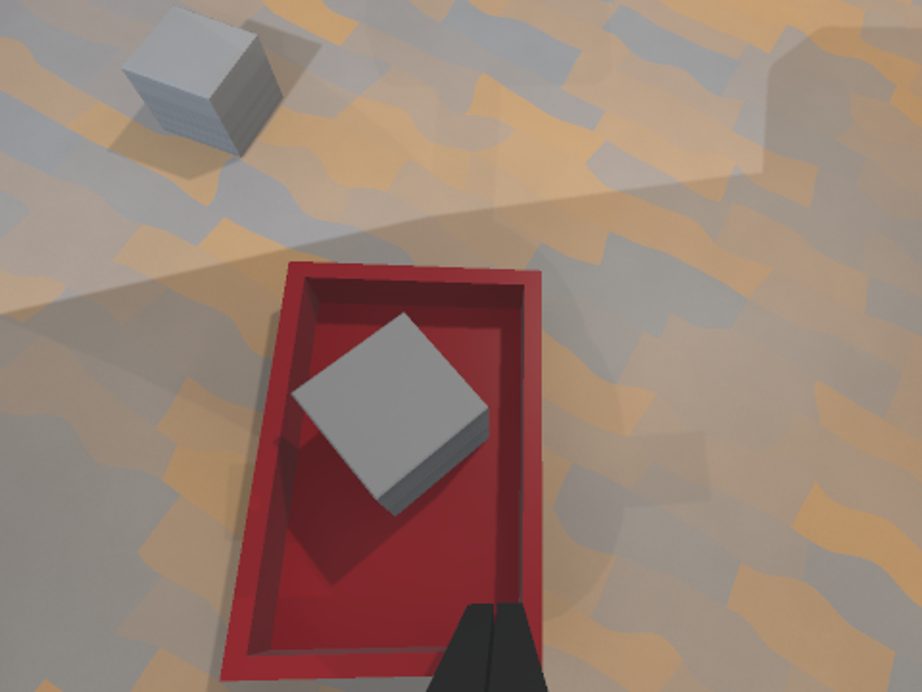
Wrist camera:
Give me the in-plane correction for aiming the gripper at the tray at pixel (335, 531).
The offset is 4.6 cm left and 0.8 cm up.

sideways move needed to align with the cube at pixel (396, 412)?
Looks like 2.4 cm left.

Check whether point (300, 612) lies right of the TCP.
no

